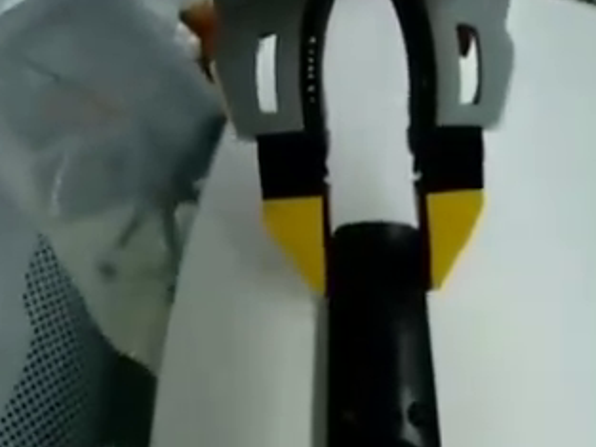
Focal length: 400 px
How far into the scene is point <168, 415>, counting from the camera, in cm? No need to be exact. Return JSON.
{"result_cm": 14}
What distance is point <219, 181> from the camera at, in cm? No need to be exact. Return JSON.
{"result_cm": 23}
Say which is nearer to the lens: point <341, 183> or point <507, 349>. Return JSON.
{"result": "point <507, 349>"}
Please estimate how far point <570, 309> lies from point <524, 90>. Give it in cm. No need to be exact. Return JSON.
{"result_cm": 20}
Say which is more distant from the camera: point <503, 40> or point <570, 309>. Return JSON.
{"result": "point <570, 309>"}
Range to point <524, 90>, in cm? No need to be exact. Return JSON.
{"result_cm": 27}
Next, the distance between point <168, 415> and point <219, 181>. Give it in cm. No need to be exact. Return JSON.
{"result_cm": 13}
